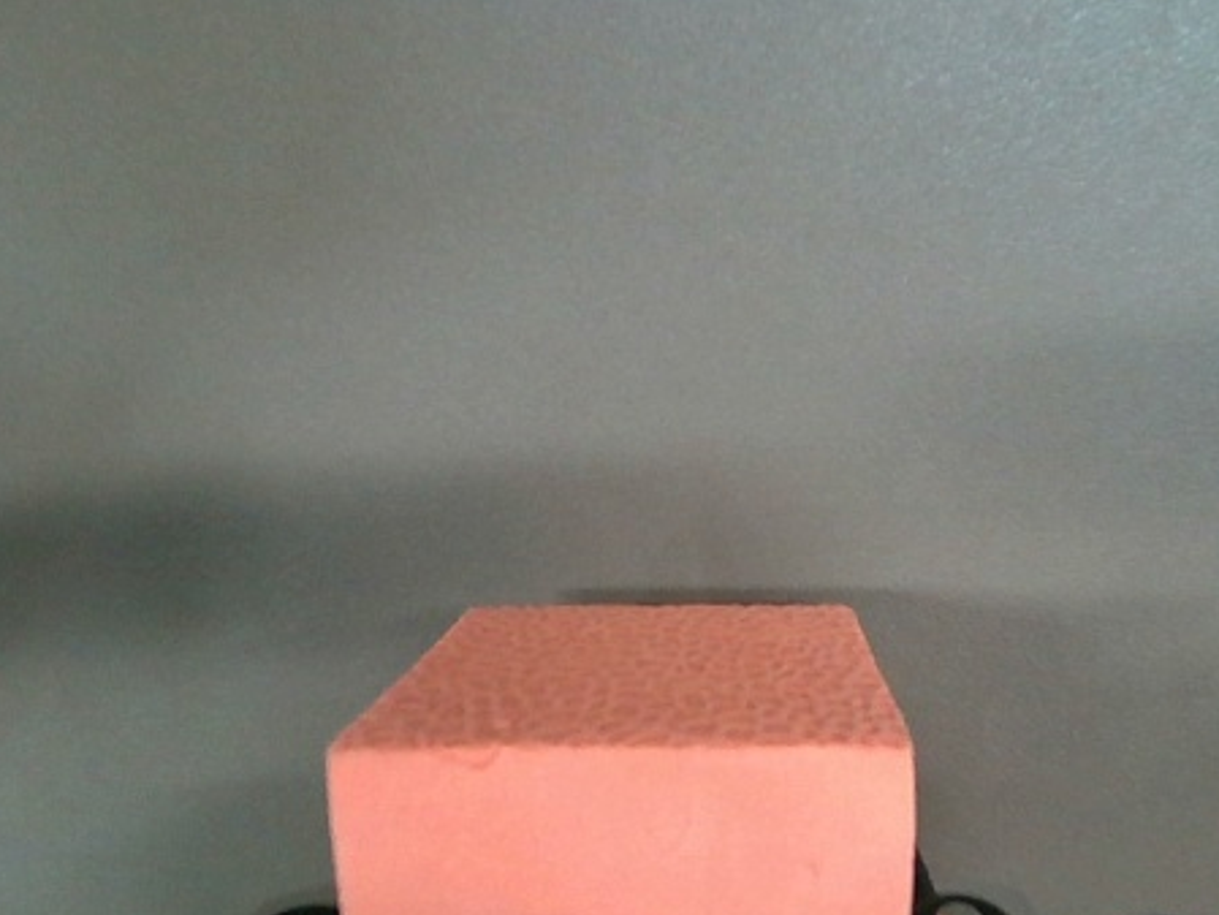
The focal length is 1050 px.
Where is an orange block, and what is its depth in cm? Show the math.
Location: (628, 794)
Edges: (335, 841), (913, 841)
Size in pixels = 913 - 335 = 578 px
Real size ≈ 6.0 cm
Depth = focal length × real size / size in pixels = 1050 × 6.0 / 578 = 10.9 cm
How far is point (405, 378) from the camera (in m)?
0.178
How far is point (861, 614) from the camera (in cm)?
18.0
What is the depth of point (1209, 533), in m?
0.175
